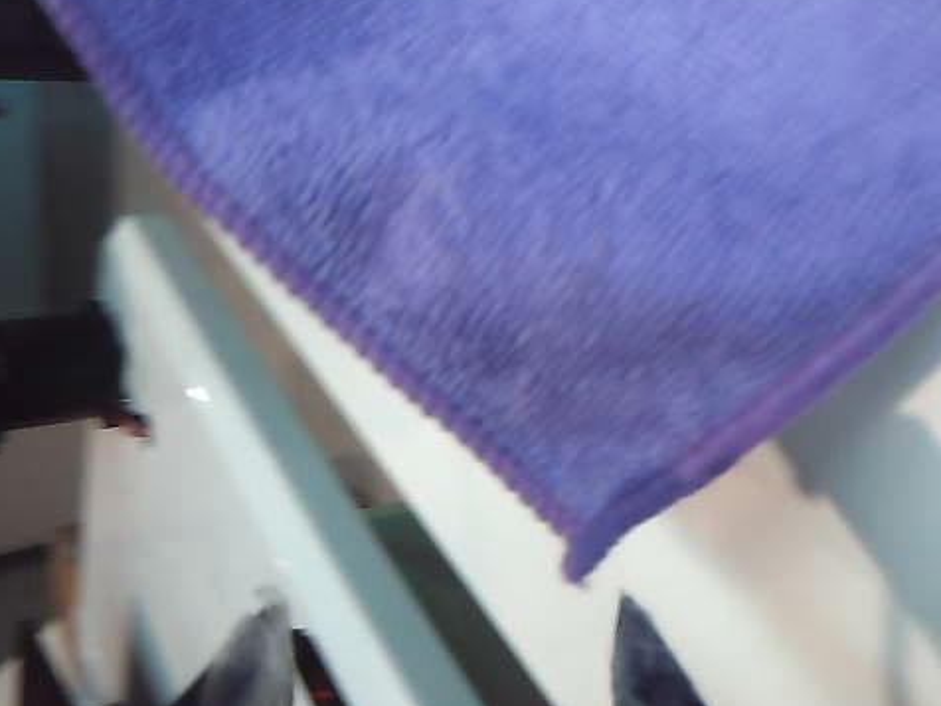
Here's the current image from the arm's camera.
Question: Along the direction of approach, how far does the cloth at (x=590, y=80) lie ahead of the tips? Give it in m.
Answer: approx. 0.075 m

Question: Relative to my gripper, is the cloth at (x=590, y=80) on the left or the right?
Answer: right

Question: Which way, up or down in the wrist camera picture, should the jaws move so they point straight at the cloth at (x=590, y=80)?
Answer: up

